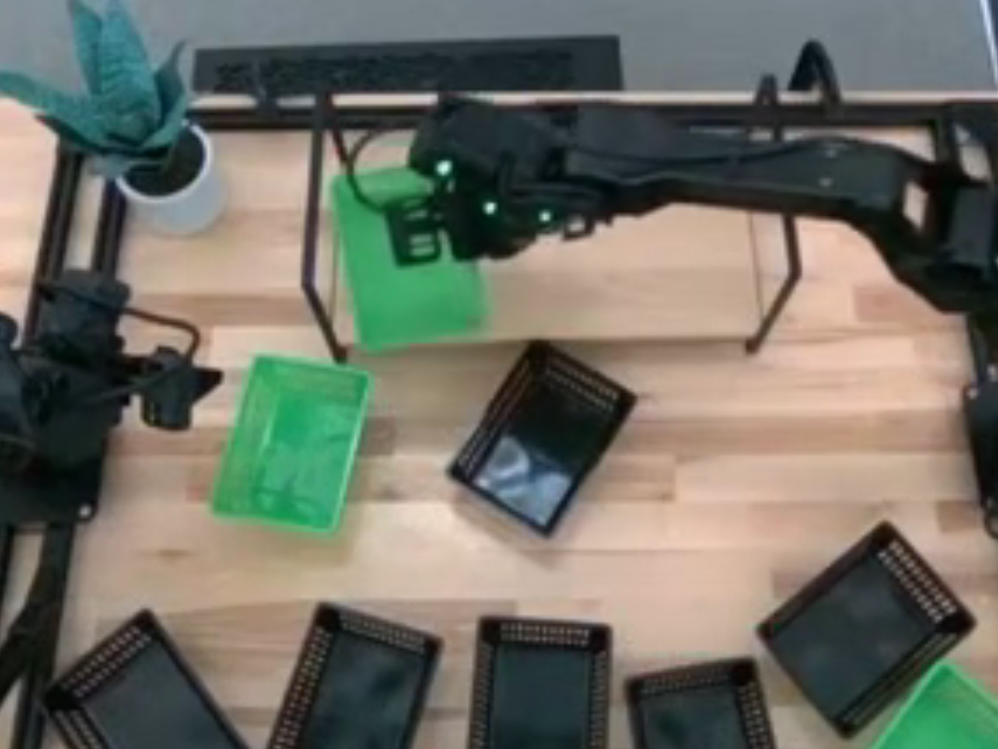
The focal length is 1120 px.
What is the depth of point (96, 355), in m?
0.817
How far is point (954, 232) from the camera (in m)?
0.740
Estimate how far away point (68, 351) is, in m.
0.803
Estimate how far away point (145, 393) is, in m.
0.814
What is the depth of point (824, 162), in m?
0.728
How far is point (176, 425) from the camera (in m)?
0.802
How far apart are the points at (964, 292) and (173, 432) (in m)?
0.557
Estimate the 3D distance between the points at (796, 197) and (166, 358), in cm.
45.7
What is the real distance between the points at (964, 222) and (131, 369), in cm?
60.9
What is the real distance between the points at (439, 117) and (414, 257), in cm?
12.5
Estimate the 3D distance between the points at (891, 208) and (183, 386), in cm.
50.3
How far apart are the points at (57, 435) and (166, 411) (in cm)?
9.6
